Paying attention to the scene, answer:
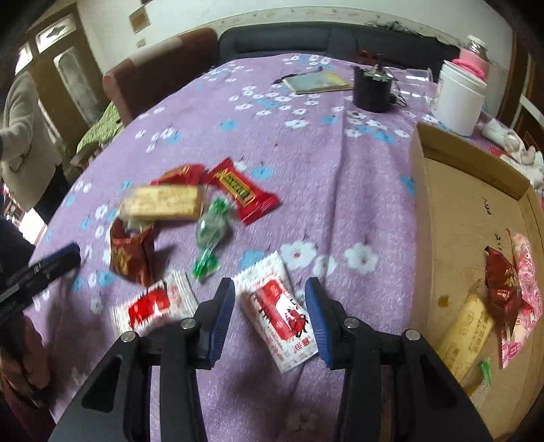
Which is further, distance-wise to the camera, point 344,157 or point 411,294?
point 344,157

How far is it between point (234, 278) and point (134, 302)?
0.266 ft

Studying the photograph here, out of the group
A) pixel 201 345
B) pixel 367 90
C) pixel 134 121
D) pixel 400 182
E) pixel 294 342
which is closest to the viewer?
pixel 201 345

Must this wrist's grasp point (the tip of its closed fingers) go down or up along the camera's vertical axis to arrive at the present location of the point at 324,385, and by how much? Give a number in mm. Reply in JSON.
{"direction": "down", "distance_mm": 58}

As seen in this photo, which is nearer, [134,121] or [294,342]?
[294,342]

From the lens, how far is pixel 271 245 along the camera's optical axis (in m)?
0.15

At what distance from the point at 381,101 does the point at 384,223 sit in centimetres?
20.4

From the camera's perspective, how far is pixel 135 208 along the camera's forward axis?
15.8cm

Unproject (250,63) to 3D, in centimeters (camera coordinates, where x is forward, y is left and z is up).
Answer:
(43.9, 5.4, 44.9)

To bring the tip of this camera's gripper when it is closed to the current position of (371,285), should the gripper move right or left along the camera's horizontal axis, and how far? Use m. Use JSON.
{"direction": "right", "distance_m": 0.067}

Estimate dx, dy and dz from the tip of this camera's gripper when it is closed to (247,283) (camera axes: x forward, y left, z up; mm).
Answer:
(9, 16, -1)

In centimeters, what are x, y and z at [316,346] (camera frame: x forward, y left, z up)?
(11.0, -2.8, -7.2)

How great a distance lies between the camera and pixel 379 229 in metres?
0.14

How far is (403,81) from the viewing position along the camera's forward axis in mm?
299

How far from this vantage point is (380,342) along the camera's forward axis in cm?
6.7

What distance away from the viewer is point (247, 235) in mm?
161

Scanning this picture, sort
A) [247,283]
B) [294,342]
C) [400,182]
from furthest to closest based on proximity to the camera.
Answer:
[400,182]
[247,283]
[294,342]

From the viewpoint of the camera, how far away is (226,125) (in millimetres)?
253

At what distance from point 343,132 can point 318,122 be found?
0.04 m

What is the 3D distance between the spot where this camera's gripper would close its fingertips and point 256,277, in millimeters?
15

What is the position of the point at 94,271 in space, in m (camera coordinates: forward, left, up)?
(0.161, 0.188, -0.046)

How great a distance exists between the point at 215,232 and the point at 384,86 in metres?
0.28

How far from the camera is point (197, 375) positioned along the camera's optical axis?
0.11 m

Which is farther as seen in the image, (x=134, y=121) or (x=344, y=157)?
(x=134, y=121)

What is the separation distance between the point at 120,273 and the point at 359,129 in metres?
0.28

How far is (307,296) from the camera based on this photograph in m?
0.11
